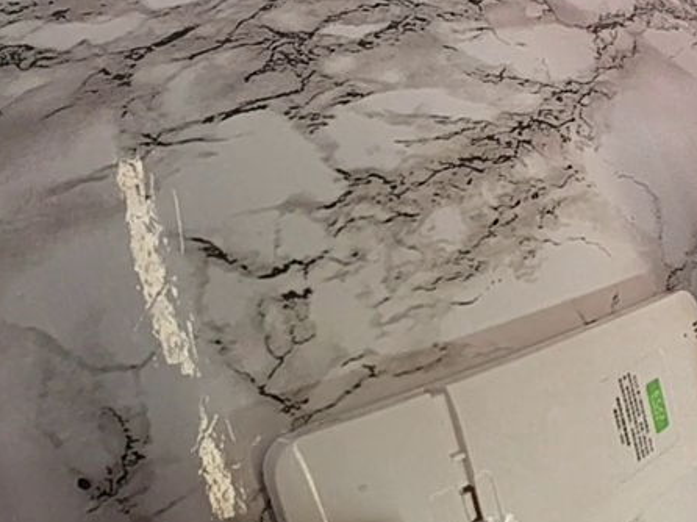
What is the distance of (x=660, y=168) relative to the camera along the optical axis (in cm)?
18.3

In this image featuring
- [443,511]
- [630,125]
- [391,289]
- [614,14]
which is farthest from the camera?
[614,14]

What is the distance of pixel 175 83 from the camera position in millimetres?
121

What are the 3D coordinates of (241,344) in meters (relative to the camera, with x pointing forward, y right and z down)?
(0.110, -0.023, 0.018)

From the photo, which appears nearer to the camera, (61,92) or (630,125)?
(61,92)

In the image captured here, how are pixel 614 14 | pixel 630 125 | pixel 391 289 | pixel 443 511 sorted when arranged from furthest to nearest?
pixel 614 14, pixel 630 125, pixel 391 289, pixel 443 511

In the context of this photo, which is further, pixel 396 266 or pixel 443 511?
pixel 396 266

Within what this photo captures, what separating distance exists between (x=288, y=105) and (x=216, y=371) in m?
0.068

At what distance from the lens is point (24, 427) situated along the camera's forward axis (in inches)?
3.52

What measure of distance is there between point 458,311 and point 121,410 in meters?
0.083

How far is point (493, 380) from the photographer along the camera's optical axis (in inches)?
4.33

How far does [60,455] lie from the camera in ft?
0.297

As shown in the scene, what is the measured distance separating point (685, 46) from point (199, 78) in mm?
250

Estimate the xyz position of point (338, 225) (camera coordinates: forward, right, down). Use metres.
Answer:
(0.126, -0.002, -0.008)

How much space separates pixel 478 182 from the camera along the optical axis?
14.5 centimetres

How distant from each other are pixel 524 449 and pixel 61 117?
0.429 ft

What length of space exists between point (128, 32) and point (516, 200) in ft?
0.383

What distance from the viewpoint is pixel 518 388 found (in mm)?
112

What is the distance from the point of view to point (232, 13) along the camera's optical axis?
13.3cm

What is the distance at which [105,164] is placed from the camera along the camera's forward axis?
0.361 ft

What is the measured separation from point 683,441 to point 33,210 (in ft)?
0.593

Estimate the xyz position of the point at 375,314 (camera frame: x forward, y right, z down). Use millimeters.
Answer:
(123, 6, 13)

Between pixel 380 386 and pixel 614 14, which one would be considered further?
pixel 614 14
